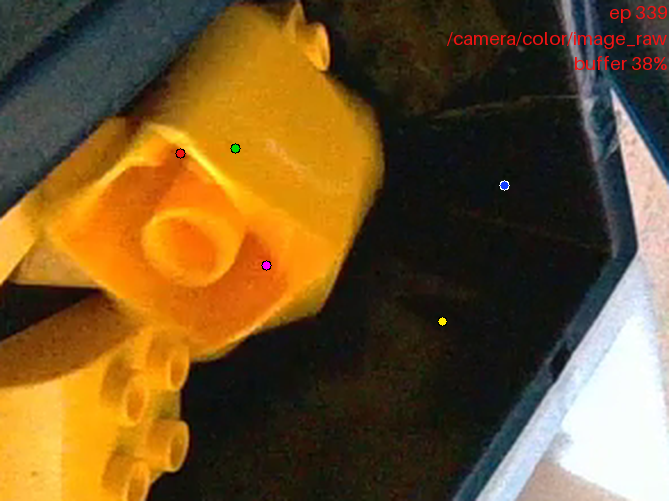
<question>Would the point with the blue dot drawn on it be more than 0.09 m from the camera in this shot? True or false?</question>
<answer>true</answer>
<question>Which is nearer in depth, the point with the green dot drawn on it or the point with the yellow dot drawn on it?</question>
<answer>the point with the green dot drawn on it</answer>
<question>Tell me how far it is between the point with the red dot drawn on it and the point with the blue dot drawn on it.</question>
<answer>~0.072 m</answer>
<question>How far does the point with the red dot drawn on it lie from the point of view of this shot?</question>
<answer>~0.144 m</answer>
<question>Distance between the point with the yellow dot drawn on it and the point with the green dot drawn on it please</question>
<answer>~0.064 m</answer>
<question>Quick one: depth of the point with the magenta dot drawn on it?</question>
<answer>~0.161 m</answer>
